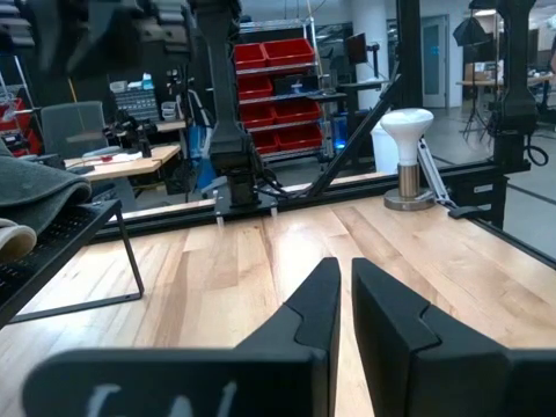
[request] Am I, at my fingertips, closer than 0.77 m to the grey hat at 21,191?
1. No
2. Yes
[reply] 2.
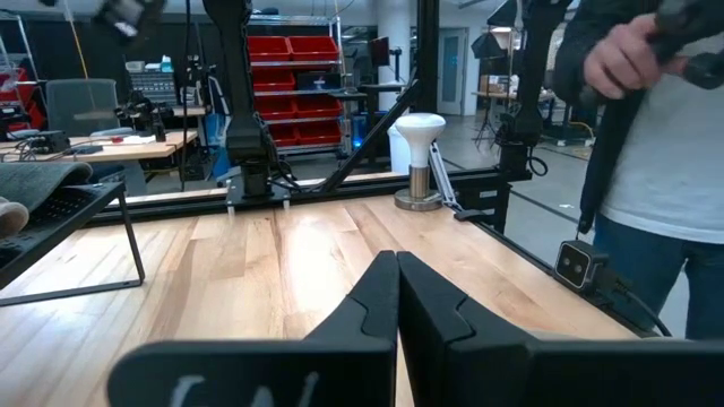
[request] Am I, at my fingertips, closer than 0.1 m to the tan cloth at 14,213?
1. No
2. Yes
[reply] 1.
